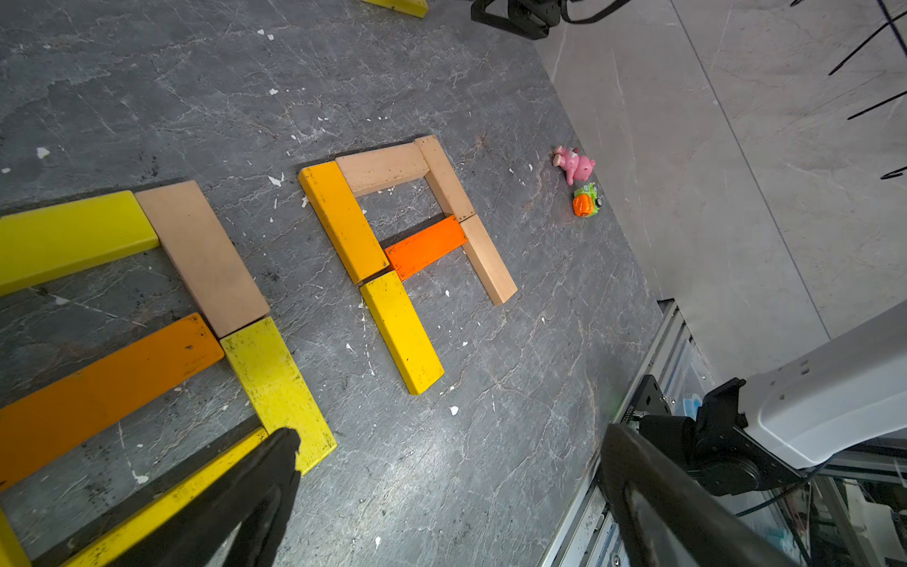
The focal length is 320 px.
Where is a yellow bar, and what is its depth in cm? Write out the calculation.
Pixel: (256, 351)
Edge pixels: (244, 327), (315, 464)
Span in the image = sqrt((315 - 244)^2 + (464 - 327)^2) = 154 px
True span: about 8.8 cm
Distance from the camera = focal length * true span / span in the image = 320 * 8.8 / 154 = 18.3 cm
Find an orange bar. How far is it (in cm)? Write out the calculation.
Pixel: (89, 404)
Edge pixels: (81, 370), (113, 423)
Span in the image = sqrt((113 - 81)^2 + (423 - 370)^2) = 62 px
True span: about 2.8 cm
Distance from the camera = focal length * true span / span in the image = 320 * 2.8 / 62 = 14.5 cm
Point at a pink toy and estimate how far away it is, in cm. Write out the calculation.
Pixel: (571, 162)
Edge pixels: (556, 153), (588, 177)
Span in the image = sqrt((588 - 556)^2 + (177 - 153)^2) = 40 px
True span: about 6.3 cm
Distance from the camera = focal length * true span / span in the image = 320 * 6.3 / 40 = 50.4 cm
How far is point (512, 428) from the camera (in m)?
0.303
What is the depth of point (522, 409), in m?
0.318
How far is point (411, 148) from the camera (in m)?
0.306
